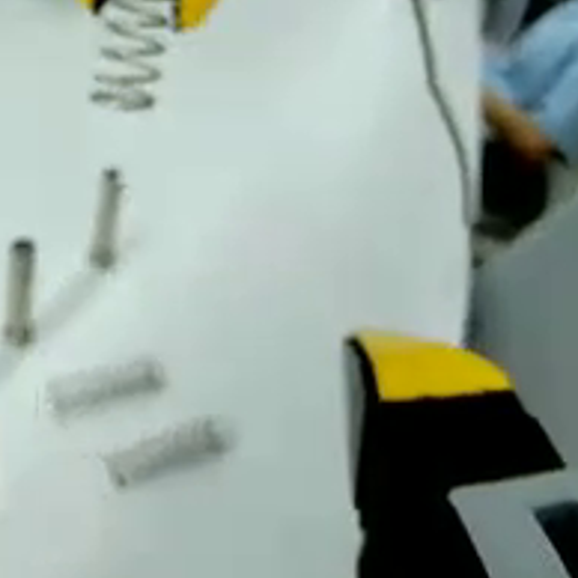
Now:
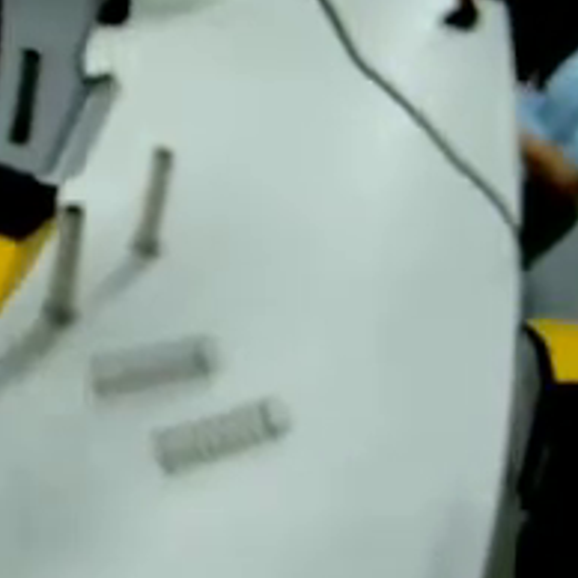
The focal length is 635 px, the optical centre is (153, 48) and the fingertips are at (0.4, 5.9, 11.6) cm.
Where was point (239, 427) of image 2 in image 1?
[186, 444]
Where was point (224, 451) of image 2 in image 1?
[172, 467]
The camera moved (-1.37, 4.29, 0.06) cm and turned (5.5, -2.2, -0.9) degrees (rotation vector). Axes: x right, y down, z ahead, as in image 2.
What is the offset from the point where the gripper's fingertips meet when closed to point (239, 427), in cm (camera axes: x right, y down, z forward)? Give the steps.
In image 1: (186, 444)
Lens distortion: too large to triangulate
Estimated depth: about 21.4 cm
Right of the camera: about 3.4 cm
Down from the camera: about 14.8 cm
Offset = (right, down, depth) - fingertips = (3.4, 14.8, 21.4) - (0.4, 5.9, 11.6) = (3.0, 8.9, 9.8) cm
Would the fingertips close on that exact spot? no
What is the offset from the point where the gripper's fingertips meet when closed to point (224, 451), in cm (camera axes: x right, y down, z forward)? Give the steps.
In image 1: (172, 467)
Lens distortion: too large to triangulate
Estimated depth: about 20.1 cm
Right of the camera: about 2.6 cm
Down from the camera: about 15.0 cm
Offset = (right, down, depth) - fingertips = (2.6, 15.0, 20.1) - (0.4, 5.9, 11.6) = (2.2, 9.1, 8.5) cm
Would the fingertips close on that exact spot? no
